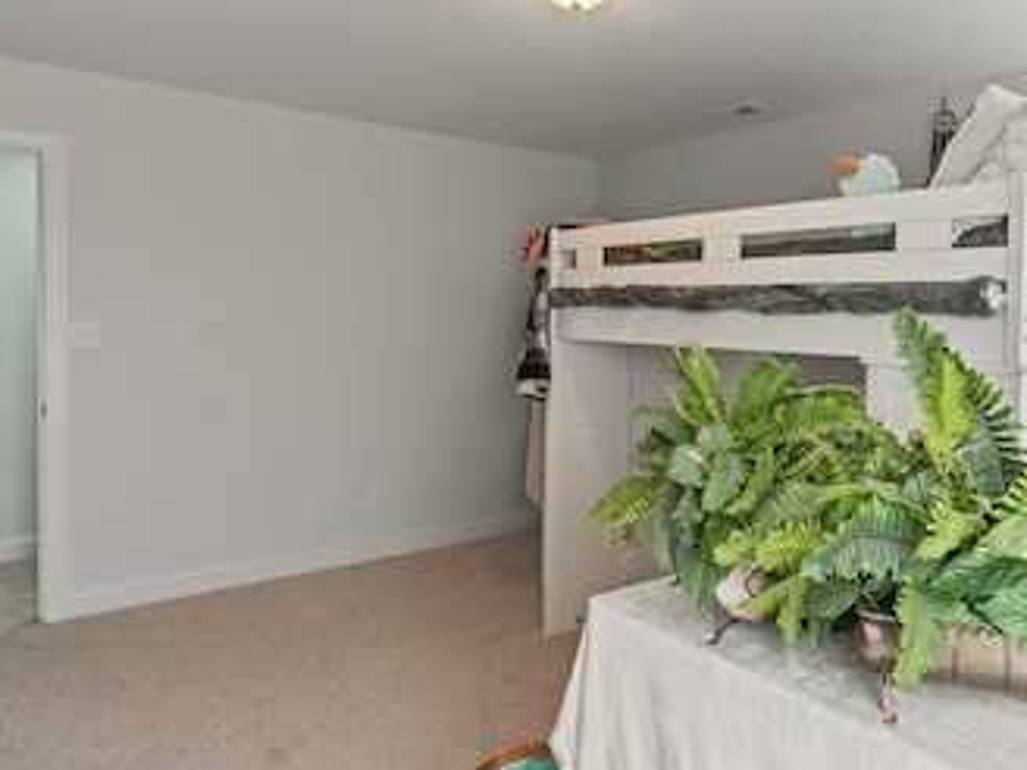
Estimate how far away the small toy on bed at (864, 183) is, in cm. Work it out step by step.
Endpoints: (868, 153), (868, 238)
Physical span ≈ 24.0 cm
Span in the image = 238 - 153 = 85 px
Focal length ≈ 850 px
Depth = focal length · physical span / span in the image = 850 · 24.0 / 85 = 240.0 cm
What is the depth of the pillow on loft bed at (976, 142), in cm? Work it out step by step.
Endpoints: (1008, 88), (940, 186)
Physical span ≈ 32.2 cm
Span in the image = √((1008 - 940)² + (186 - 88)²) = 119 px
Depth = focal length · physical span / span in the image = 850 · 32.2 / 119 = 230.0 cm
